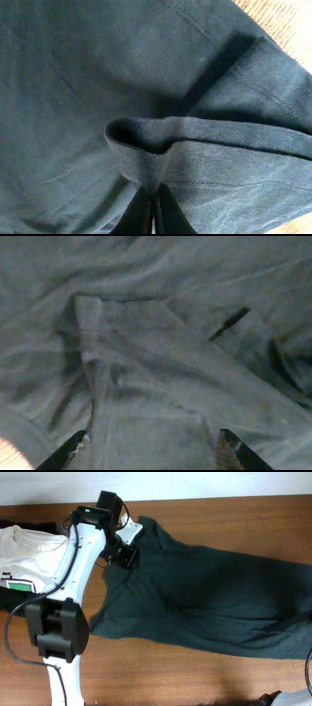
How far ahead of the fingertips is the shirt at (164, 351), measured along the gripper's pointing direction?
A) 19 centimetres B) 12 centimetres
B
